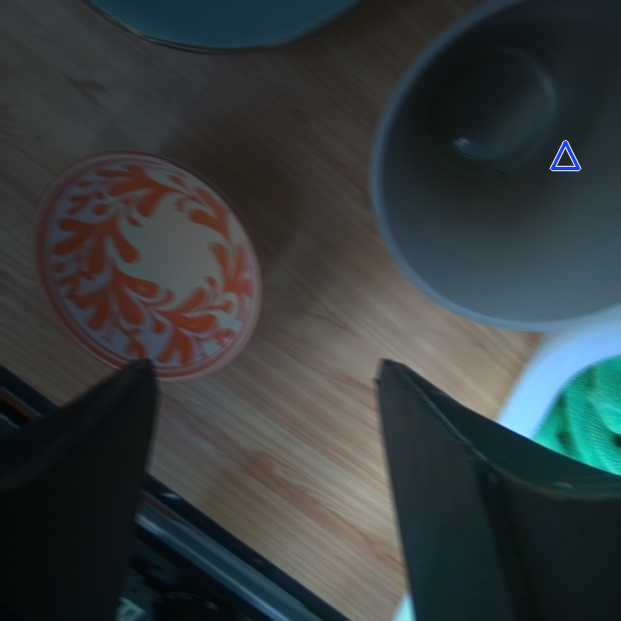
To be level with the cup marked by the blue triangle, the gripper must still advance 11.2 cm.
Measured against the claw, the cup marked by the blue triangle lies right.
